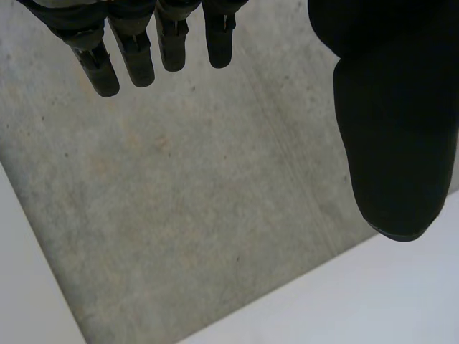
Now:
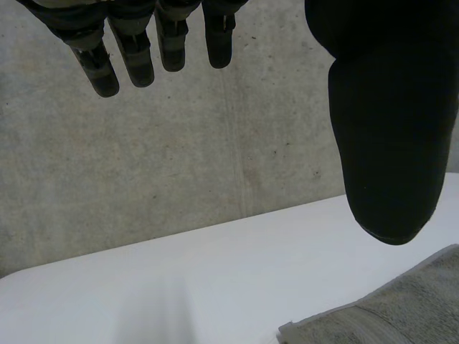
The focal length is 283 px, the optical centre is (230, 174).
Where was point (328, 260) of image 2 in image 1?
out of view
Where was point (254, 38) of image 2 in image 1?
[287, 77]
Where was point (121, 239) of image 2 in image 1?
[216, 312]
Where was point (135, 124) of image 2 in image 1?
[200, 192]
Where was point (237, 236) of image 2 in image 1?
[338, 278]
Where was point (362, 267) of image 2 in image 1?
out of view
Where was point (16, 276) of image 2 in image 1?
out of view
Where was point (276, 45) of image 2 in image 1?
[310, 76]
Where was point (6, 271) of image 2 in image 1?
out of view
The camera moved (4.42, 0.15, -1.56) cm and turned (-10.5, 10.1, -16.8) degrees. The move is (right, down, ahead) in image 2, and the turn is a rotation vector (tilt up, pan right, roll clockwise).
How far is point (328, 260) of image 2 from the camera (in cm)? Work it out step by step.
Same point in image 1: out of view, so can't triangulate
Estimated depth: about 51.0 cm
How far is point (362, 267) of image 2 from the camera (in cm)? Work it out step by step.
Same point in image 1: out of view, so can't triangulate
Estimated depth: about 48.8 cm
